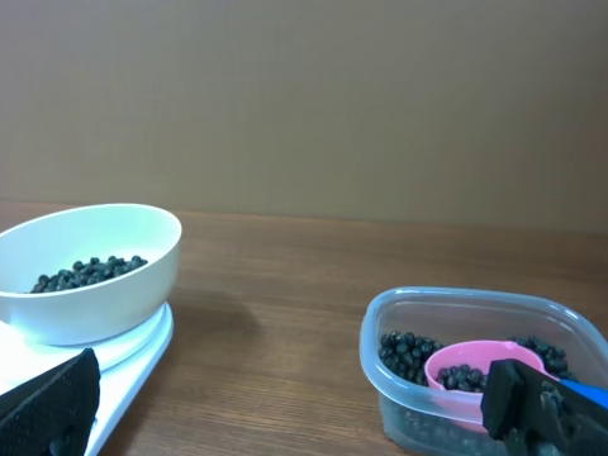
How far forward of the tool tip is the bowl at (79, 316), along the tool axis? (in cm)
16.9 cm.
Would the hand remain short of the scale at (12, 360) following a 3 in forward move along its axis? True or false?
True.
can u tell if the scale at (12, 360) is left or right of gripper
Left.
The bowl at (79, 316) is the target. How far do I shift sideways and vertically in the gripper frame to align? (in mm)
Left by 160 mm / down by 110 mm.
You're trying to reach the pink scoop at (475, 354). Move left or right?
Right.
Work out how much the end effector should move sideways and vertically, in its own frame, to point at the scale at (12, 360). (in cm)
Left by 22.7 cm / down by 15.7 cm.
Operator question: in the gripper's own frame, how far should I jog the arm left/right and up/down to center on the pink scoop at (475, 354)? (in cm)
Right by 13.0 cm / down by 14.0 cm.
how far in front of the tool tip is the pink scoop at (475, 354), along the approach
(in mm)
166 mm.
